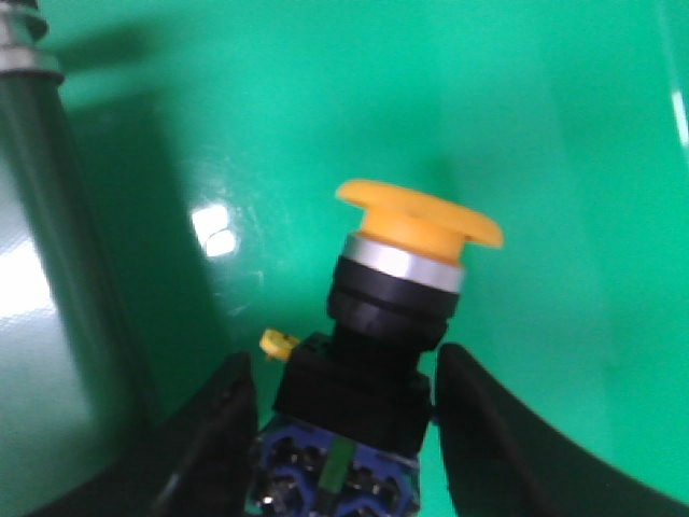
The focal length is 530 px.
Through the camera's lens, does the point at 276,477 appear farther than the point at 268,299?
No

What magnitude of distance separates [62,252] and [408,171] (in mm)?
116

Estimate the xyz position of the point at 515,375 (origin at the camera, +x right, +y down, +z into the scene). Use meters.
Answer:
(0.065, 0.048, 0.199)

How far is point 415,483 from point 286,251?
115mm

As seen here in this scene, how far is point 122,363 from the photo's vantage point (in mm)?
123

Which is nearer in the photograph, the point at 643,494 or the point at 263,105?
the point at 643,494

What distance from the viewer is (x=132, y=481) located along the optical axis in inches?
2.78

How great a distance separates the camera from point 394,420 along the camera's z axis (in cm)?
10.0

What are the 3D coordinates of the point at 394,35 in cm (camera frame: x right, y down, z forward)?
(1.9, -7.4, 18.6)

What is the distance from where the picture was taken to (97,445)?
0.118 m

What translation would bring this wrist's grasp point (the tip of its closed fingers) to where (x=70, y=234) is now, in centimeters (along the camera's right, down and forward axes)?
(-6.3, -3.5, 0.2)

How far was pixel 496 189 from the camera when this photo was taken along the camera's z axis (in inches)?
7.67

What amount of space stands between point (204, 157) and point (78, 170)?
0.199ft

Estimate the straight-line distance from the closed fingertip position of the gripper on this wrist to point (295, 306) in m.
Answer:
0.075

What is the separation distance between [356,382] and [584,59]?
15.6 centimetres

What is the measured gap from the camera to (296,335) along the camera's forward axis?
18.8 cm

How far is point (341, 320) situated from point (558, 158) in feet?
0.418

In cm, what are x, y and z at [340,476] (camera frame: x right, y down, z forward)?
(0.0, 4.2, 9.8)

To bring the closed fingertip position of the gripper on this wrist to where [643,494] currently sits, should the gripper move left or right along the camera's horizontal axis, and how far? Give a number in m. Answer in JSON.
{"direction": "right", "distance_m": 0.034}

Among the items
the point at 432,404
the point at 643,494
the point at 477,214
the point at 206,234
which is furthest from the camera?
the point at 206,234

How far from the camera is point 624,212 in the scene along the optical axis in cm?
19.9

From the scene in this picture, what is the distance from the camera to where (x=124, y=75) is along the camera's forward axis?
17.6 centimetres

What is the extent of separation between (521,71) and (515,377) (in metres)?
0.112

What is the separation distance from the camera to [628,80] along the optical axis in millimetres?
196

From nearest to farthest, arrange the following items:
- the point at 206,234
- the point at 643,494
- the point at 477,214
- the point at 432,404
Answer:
the point at 643,494
the point at 432,404
the point at 477,214
the point at 206,234

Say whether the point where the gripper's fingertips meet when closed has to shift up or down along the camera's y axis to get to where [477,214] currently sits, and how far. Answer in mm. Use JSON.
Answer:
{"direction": "up", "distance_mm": 38}

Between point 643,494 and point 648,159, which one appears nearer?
point 643,494
